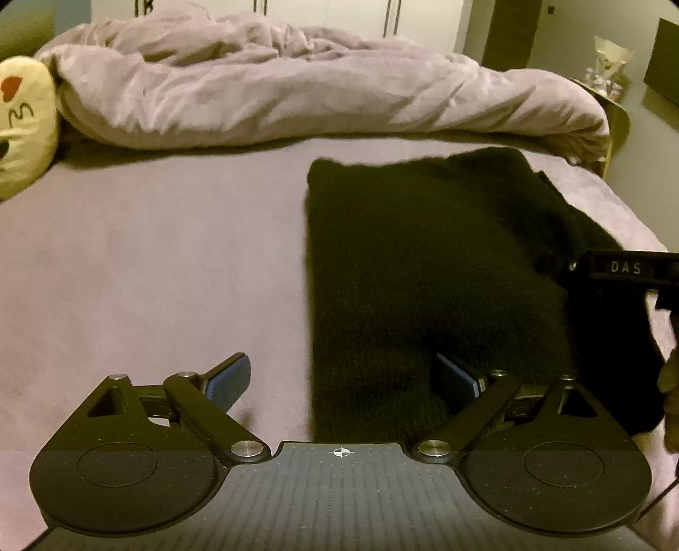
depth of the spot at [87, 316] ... 8.1 inches
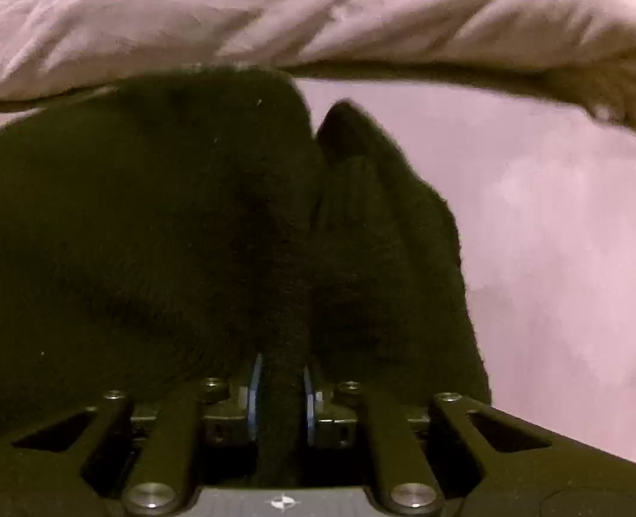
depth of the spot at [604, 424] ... 6.5 inches
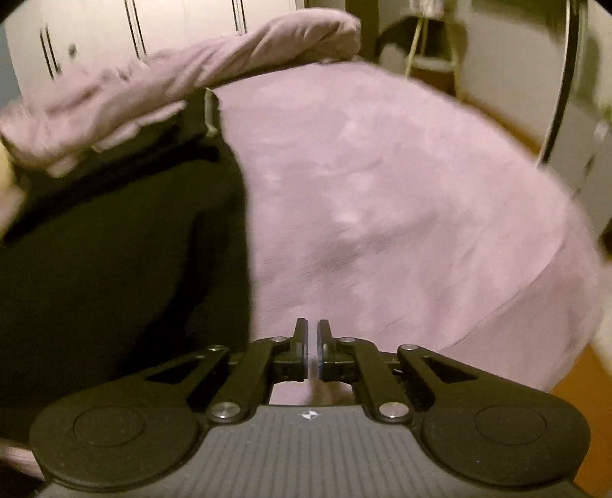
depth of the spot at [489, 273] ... 7.3 inches
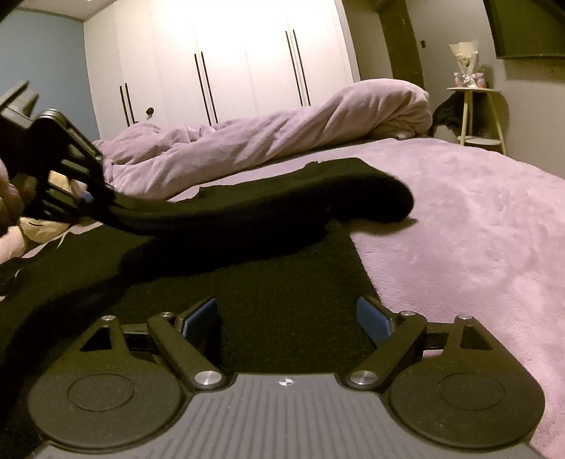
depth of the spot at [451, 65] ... 66.6 inches
